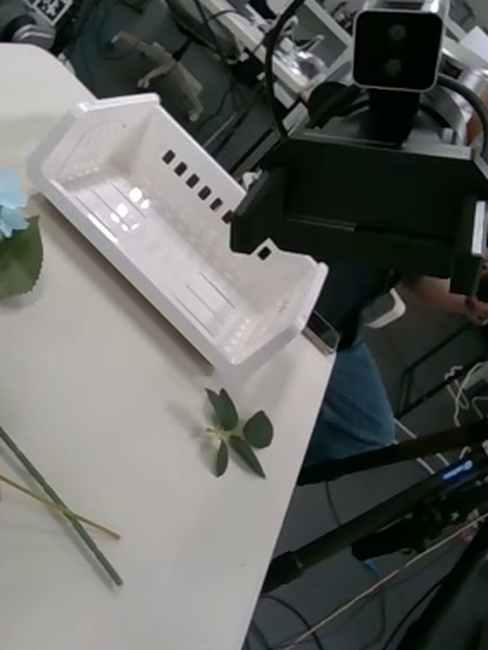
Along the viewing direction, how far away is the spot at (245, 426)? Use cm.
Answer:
78cm
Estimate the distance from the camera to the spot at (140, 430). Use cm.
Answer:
66cm
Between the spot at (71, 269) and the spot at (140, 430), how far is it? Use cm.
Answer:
21cm
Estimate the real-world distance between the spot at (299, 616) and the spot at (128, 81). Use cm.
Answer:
284cm
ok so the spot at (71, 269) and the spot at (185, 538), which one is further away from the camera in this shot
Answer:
the spot at (71, 269)
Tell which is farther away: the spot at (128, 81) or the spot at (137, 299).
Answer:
the spot at (128, 81)
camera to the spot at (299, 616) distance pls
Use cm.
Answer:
194cm
